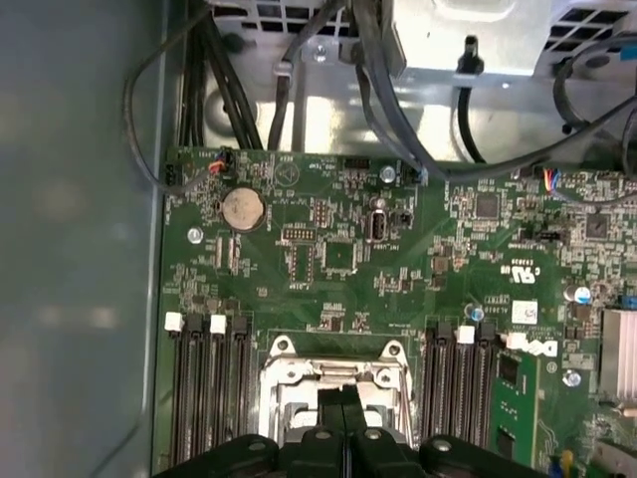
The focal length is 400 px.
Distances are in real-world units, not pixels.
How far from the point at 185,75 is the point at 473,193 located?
16.4 cm

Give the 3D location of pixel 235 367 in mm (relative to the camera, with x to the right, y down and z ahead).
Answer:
(-40, 62, 195)

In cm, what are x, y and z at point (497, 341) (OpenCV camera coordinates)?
(8.8, 4.8, 19.1)

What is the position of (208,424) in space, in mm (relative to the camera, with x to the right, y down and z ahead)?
(-53, 90, 195)

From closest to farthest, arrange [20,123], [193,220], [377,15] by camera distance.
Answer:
[20,123]
[377,15]
[193,220]

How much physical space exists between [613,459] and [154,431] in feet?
0.69

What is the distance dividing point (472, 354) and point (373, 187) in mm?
96

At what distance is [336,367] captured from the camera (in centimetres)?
19.2

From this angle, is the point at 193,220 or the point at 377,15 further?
the point at 193,220

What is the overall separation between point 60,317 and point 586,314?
229 millimetres

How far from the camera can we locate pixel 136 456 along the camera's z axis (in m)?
0.18

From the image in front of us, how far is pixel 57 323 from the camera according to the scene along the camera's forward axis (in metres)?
0.12

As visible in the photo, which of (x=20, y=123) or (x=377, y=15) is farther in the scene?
(x=377, y=15)

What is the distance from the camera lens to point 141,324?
183mm

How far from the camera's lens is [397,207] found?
0.655 feet

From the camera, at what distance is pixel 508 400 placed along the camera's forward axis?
18.3 cm

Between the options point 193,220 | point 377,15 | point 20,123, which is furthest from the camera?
point 193,220

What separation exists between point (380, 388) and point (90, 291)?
13.5 cm

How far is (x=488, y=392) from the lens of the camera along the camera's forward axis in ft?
0.64

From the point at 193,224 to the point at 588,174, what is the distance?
20.4 cm

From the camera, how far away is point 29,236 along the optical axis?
4.17 inches

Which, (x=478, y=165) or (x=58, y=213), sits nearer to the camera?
(x=58, y=213)

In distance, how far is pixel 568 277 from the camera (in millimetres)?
201
